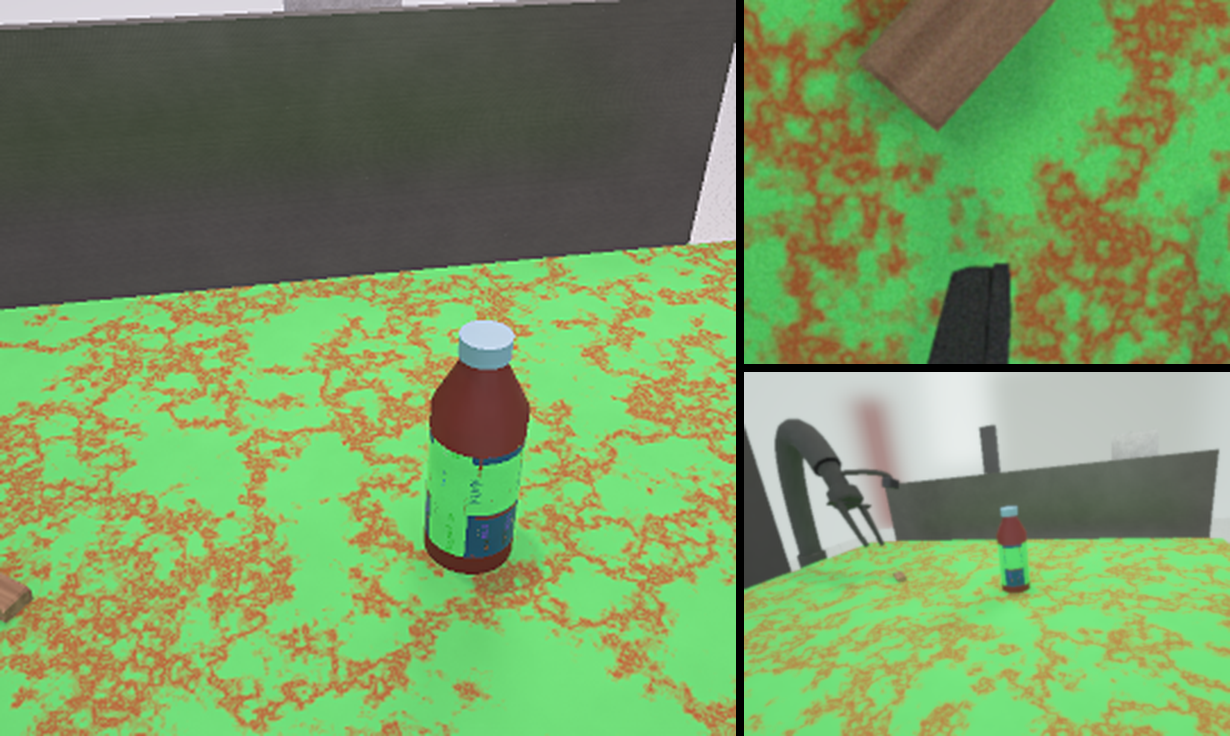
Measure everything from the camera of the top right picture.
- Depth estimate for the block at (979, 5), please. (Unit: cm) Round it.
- about 20 cm
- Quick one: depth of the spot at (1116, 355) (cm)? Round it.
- about 23 cm
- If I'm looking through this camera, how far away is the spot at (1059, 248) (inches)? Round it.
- about 9 in
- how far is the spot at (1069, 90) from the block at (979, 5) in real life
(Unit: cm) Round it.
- about 3 cm
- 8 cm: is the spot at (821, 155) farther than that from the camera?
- yes
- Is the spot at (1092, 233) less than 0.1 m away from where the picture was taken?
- no
